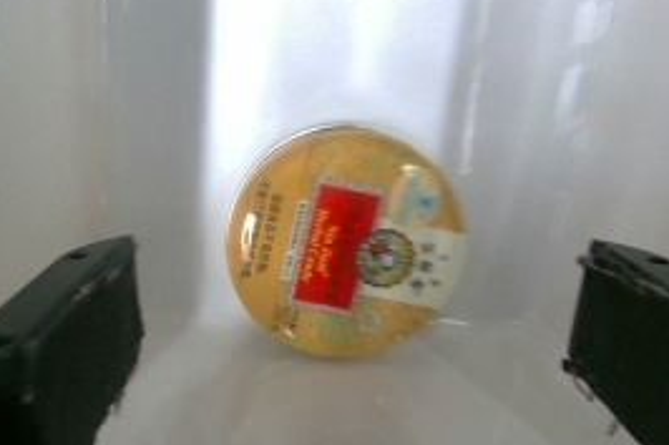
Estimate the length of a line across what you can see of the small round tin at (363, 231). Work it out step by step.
True span ≈ 7.9 cm
Endpoints: (239, 293), (448, 189)
Span in the image = √((448 - 239)² + (293 - 189)²) = 233 px
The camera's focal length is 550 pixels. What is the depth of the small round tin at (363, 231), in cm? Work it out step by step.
Depth = focal length × true span / span in the image = 550 × 7.9 / 233 = 18.6 cm
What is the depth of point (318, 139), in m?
0.175
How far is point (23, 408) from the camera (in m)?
0.065
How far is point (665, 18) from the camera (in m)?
0.172
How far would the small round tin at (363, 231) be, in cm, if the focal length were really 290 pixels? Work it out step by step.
Depth = focal length × true span / span in the image = 290 × 7.9 / 233 = 9.8 cm
